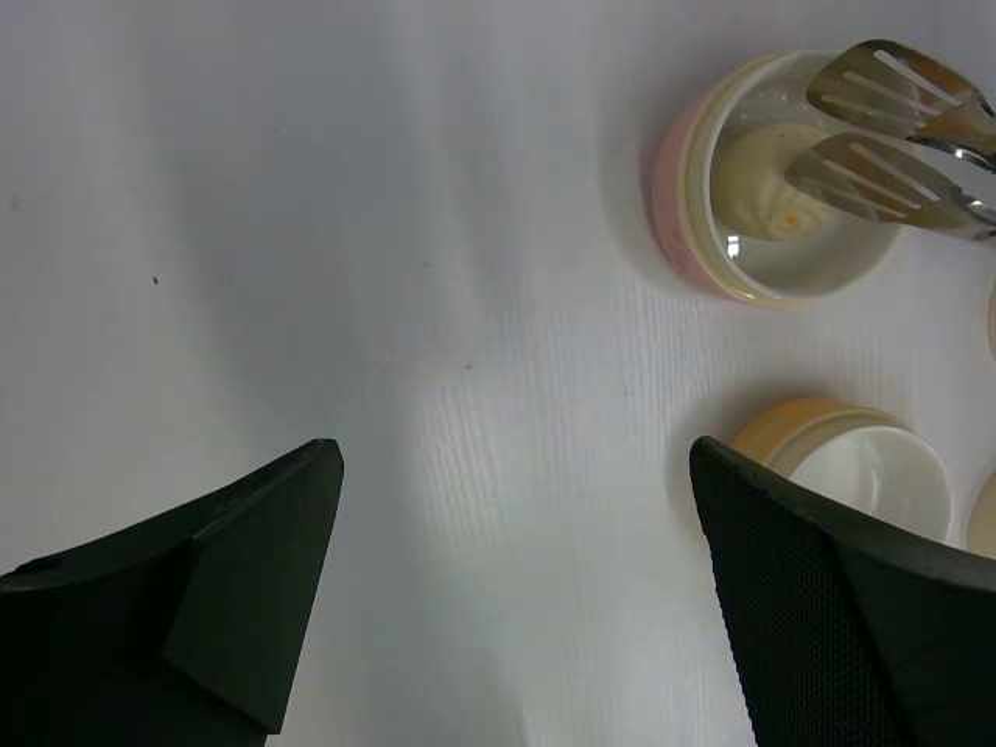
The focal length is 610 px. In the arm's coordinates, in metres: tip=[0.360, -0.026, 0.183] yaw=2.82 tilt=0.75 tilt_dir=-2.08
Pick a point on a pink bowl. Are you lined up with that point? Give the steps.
Pink bowl: at (671, 193)
Going straight down, the gripper lands at: (457, 369)
Error right in the image ≈ 0.098 m
Error up in the image ≈ 0.084 m
Image right, in the arm's axes = (cos(yaw), sin(yaw)) = (cos(2.82), sin(2.82)) = (-0.949, 0.316)
Image up, in the arm's axes = (-sin(yaw), cos(yaw)) = (-0.316, -0.949)
Move = error right · image right + error up · image up = 0.098 · (-0.949, 0.316) + 0.084 · (-0.316, -0.949) = (-0.120, -0.049) m
New position = tip + move = (0.360, -0.026) + (-0.120, -0.049) = (0.240, -0.075) m
Length of the move = √((-0.120)² + (-0.049)²) = 0.130 m
Lined up (within 0.02 m)? 0.130 ≥ 0.02, so no
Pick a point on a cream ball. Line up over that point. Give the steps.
Cream ball: at (764, 165)
Going straight down, the gripper lands at: (457, 369)
Error right in the image ≈ 0.138 m
Error up in the image ≈ 0.096 m
Image right, in the arm's axes = (cos(yaw), sin(yaw)) = (cos(2.82), sin(2.82)) = (-0.949, 0.316)
Image up, in the arm's axes = (-sin(yaw), cos(yaw)) = (-0.316, -0.949)
Move = error right · image right + error up · image up = 0.138 · (-0.949, 0.316) + 0.096 · (-0.316, -0.949) = (-0.161, -0.047) m
New position = tip + move = (0.360, -0.026) + (-0.161, -0.047) = (0.199, -0.073) m
Length of the move = √((-0.161)² + (-0.047)²) = 0.168 m
Lined up already (within 0.02 m)? 0.168 ≥ 0.02, so no
